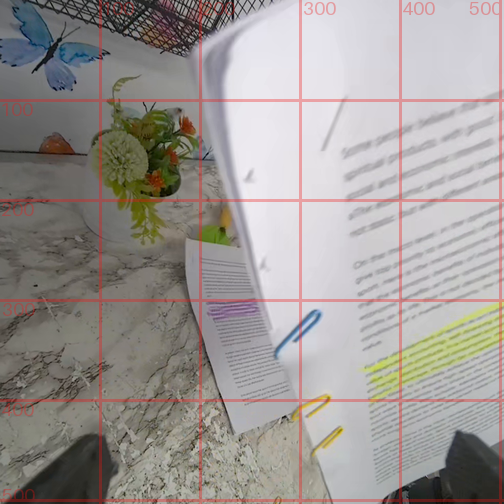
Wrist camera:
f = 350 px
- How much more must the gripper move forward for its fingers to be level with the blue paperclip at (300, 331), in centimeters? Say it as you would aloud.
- four centimetres
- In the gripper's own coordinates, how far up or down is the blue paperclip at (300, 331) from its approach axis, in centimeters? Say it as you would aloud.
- one centimetre up
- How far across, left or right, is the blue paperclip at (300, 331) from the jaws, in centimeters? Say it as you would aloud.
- one centimetre to the right
